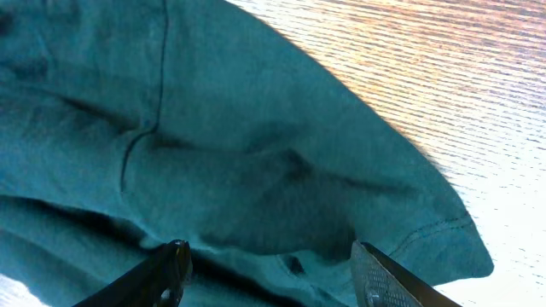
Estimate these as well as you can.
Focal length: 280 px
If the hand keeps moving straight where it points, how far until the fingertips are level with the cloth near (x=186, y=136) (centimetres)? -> 6.9
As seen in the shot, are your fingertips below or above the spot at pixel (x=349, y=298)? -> above
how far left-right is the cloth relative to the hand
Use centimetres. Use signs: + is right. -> -4.6
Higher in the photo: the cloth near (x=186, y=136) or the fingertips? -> the cloth near (x=186, y=136)
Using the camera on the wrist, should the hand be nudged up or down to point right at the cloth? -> up
